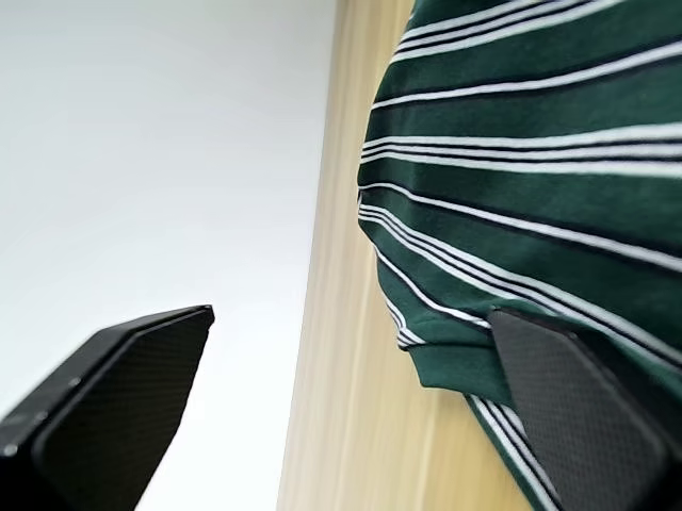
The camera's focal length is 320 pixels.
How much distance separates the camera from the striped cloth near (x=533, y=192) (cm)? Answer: 11.2 centimetres from the camera.
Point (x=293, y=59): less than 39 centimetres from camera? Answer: No
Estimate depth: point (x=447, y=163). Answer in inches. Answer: It's about 6.2 inches away.
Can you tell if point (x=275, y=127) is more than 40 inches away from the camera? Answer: No
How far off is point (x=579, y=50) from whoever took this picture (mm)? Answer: Estimated at 97 millimetres.
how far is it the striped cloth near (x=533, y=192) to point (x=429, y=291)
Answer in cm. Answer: About 6.9 centimetres, straight-line.
